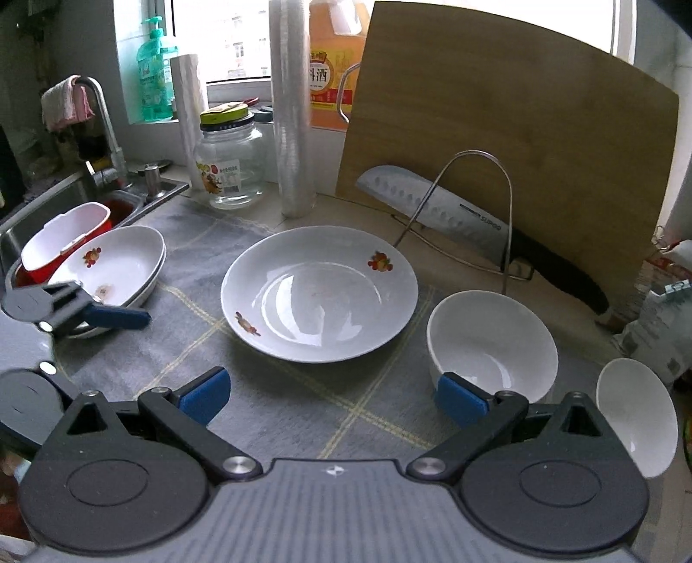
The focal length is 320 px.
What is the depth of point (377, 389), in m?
0.251
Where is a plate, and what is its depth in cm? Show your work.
Position in the image: (311, 294)
Edge pixels: (221, 294), (417, 294)
Span in pixels = 417 - 221 = 196 px
Physical span ≈ 17.9 cm
Distance from the camera = focal length · physical span / span in pixels = 320 · 17.9 / 196 = 29.2 cm
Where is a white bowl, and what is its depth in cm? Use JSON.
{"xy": [484, 337], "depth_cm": 25.8}
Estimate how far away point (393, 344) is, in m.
0.283
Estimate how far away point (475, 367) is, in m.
0.255
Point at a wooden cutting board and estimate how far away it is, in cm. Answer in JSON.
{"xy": [580, 127], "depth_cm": 20.8}
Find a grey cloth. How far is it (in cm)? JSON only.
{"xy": [371, 405], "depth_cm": 24.0}
